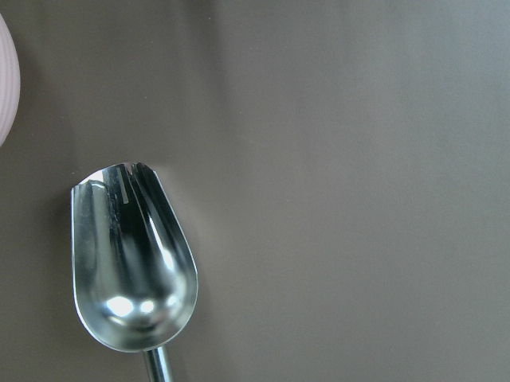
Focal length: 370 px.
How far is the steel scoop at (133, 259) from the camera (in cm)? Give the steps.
Actual size: about 14.7 cm
Opposite edges: (128, 165), (139, 352)
Apparent size = sqrt((139 - 128)^2 + (352 - 165)^2) = 187 px
Depth = focal length * actual size / apparent size = 370 * 14.7 / 187 = 29.1 cm
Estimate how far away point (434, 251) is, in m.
0.330
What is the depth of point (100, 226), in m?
0.294
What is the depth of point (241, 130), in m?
0.313
